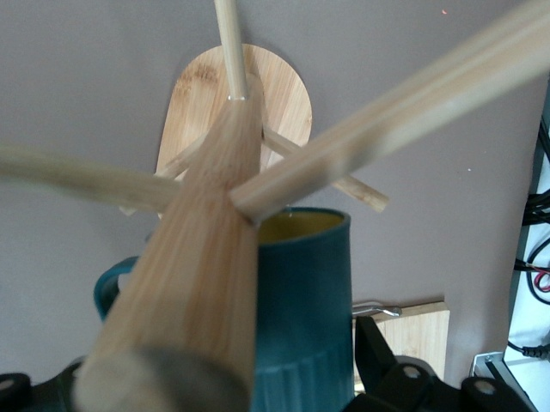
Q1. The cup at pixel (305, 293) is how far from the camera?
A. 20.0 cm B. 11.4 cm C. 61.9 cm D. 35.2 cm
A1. B.

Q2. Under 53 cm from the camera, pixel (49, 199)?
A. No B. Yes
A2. B.

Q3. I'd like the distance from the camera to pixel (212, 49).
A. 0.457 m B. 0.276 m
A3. B.

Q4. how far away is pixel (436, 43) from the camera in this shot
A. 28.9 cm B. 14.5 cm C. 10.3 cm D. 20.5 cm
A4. A.

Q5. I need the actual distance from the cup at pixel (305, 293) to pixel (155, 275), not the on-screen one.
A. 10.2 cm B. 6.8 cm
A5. B.

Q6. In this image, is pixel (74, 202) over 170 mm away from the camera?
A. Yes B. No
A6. A.

